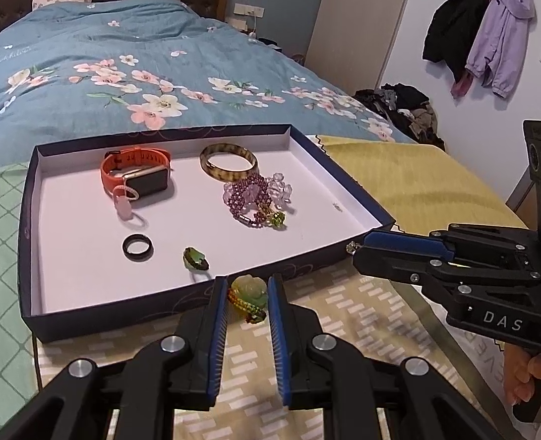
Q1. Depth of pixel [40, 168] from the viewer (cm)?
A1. Approximately 23.1 cm.

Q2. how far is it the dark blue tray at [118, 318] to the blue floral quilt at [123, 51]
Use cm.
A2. approx 92.4 cm

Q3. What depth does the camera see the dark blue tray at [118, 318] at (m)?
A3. Approximately 0.157 m.

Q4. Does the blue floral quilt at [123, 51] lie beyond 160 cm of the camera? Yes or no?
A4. no

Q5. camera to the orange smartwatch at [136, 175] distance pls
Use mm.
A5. I'd estimate 235 mm.

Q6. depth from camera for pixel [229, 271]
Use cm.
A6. Around 22.4 cm.

